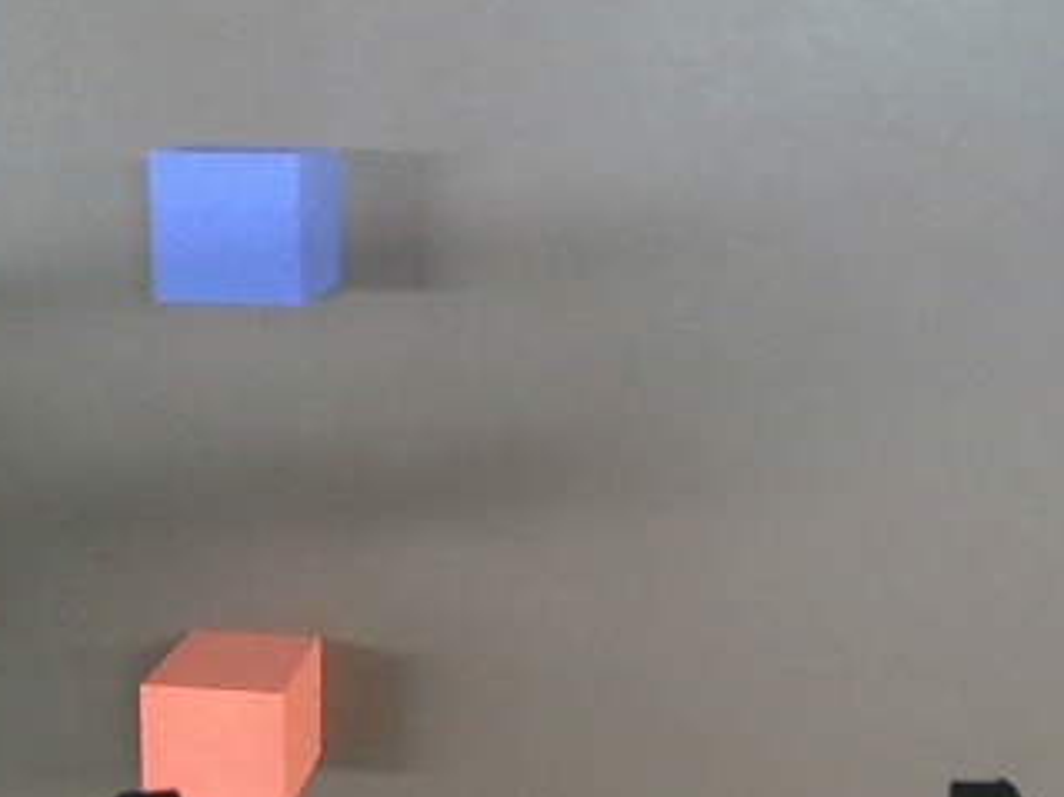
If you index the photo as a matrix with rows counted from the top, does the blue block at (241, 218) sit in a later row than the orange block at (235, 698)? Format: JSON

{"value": "no"}

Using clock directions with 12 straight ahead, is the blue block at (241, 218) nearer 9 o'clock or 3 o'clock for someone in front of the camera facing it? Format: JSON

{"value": "3 o'clock"}

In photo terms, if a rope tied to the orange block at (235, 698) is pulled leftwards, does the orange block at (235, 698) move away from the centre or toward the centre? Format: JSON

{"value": "away from the centre"}

